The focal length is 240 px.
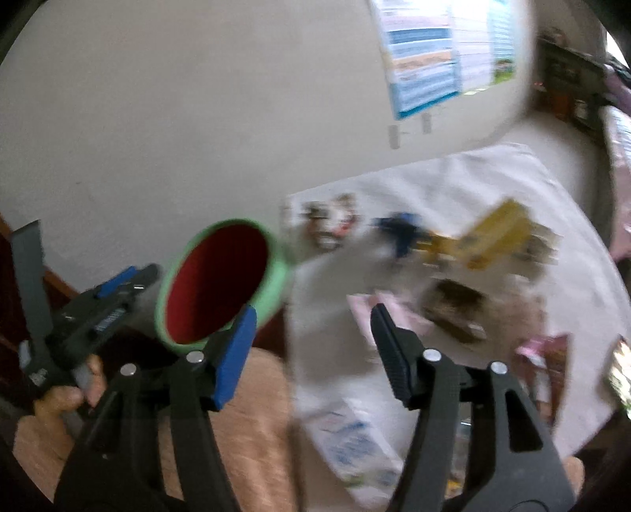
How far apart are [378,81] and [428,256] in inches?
20.78

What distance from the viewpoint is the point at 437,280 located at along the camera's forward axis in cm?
26.3

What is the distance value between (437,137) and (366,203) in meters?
0.648

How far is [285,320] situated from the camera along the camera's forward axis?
0.293m

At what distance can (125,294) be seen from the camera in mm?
138

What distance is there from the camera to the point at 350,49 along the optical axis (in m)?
0.427

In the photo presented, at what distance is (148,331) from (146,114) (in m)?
0.627

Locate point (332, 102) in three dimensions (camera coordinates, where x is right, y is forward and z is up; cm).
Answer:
(4.3, 50.4, 34.7)

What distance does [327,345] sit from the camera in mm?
256

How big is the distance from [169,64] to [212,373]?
48.8 cm

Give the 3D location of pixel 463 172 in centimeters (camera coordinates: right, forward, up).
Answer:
(26.6, 35.7, 13.4)

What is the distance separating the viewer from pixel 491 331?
0.201 meters

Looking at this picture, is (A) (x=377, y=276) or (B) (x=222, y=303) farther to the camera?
(B) (x=222, y=303)

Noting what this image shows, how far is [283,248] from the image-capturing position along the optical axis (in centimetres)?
34.0

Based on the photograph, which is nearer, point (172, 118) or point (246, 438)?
point (246, 438)

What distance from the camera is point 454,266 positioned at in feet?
0.799

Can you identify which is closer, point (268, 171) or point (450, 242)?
point (450, 242)
